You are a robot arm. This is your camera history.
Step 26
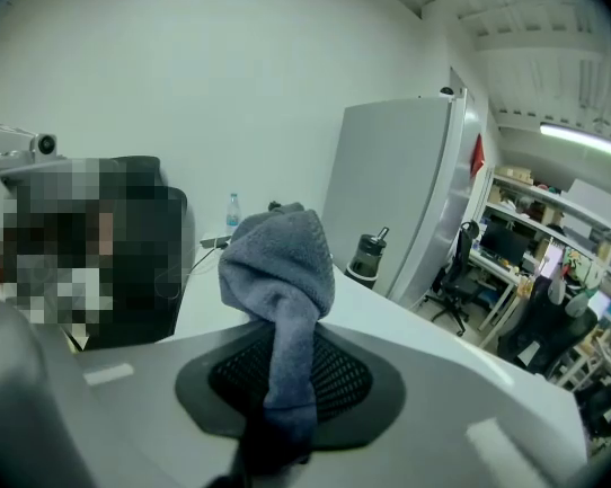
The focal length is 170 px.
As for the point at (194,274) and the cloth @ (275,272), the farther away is the point at (194,274).
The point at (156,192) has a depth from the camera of 58 cm.
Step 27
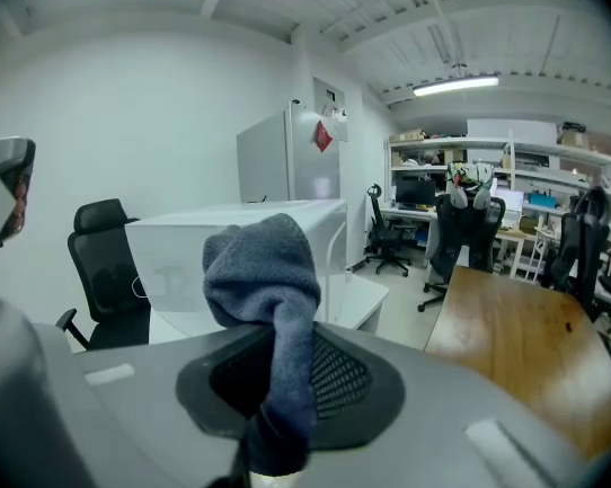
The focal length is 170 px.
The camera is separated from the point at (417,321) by 124 cm.
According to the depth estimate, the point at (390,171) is 268 cm from the camera.
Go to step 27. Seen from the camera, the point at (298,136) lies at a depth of 78 cm.
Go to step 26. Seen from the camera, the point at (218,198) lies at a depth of 77 cm.
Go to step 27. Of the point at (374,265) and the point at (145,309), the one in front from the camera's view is the point at (145,309).
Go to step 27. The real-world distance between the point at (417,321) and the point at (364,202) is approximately 146 cm.
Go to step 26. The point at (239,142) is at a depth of 69 cm.
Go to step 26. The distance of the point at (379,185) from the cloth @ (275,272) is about 64 cm.
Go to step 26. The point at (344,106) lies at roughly 76 cm from the camera.
